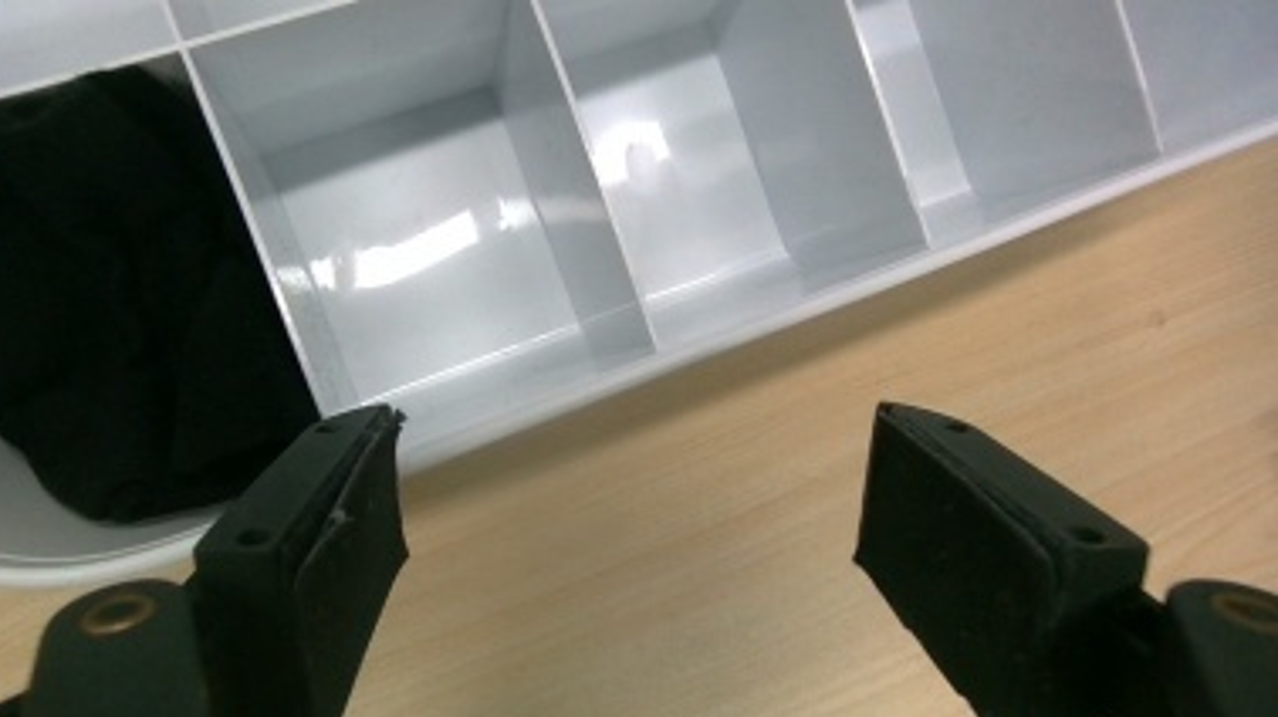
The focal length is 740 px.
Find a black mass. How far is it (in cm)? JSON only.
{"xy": [65, 306], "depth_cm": 12.6}
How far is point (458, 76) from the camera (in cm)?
17.3
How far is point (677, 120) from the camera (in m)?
0.195
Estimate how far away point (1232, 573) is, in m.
0.237
